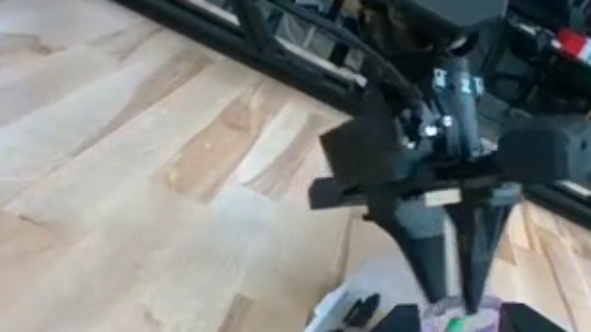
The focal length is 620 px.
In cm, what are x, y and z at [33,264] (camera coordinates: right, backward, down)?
(-12.6, -33.0, 5.0)

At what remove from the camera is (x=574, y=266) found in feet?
2.01

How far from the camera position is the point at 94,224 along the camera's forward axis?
38.1 centimetres

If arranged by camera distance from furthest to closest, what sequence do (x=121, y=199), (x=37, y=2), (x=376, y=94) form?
(x=37, y=2), (x=121, y=199), (x=376, y=94)

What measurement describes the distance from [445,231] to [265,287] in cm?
11.6

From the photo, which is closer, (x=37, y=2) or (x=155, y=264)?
(x=155, y=264)

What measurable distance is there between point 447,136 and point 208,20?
523 mm

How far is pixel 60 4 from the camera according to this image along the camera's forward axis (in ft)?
2.24

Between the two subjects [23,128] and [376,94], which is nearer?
[376,94]

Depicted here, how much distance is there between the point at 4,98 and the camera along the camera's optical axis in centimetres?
47.2

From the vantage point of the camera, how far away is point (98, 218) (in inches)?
15.17

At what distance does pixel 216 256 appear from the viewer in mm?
396

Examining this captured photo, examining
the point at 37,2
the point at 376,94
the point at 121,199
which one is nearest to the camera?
the point at 376,94

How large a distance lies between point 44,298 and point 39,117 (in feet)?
0.62

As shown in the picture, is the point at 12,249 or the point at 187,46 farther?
the point at 187,46

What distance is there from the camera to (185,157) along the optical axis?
19.60 inches

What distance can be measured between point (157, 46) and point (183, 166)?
24.2cm

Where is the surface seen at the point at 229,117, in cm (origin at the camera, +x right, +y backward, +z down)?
(-5.7, -59.8, -4.3)

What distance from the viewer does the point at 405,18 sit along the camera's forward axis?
290mm

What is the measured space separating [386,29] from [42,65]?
0.33 m

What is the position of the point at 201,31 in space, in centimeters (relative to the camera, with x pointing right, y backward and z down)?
(-10.2, -75.8, -15.1)

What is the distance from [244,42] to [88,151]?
0.34 m

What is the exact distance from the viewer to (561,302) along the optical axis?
524mm
